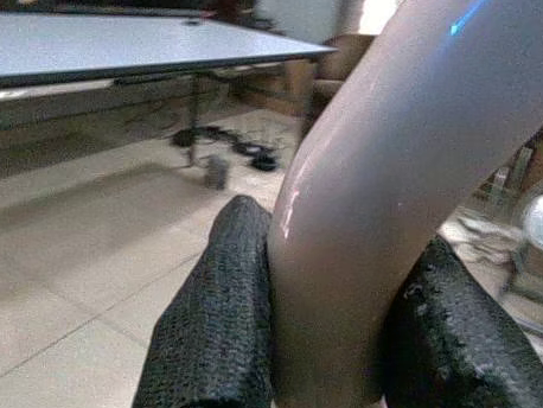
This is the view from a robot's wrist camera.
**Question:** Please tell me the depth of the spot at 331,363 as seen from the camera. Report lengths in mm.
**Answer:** Roughly 73mm from the viewpoint.

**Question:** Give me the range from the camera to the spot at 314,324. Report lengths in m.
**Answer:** It's roughly 0.070m from the lens.

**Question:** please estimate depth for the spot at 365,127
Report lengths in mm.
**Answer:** Looks like 63mm.

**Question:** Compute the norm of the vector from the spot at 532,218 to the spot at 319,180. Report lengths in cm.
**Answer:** Around 146.8cm.

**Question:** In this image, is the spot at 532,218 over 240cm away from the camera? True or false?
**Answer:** false

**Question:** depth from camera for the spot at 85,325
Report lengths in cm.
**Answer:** Looks like 113.1cm.

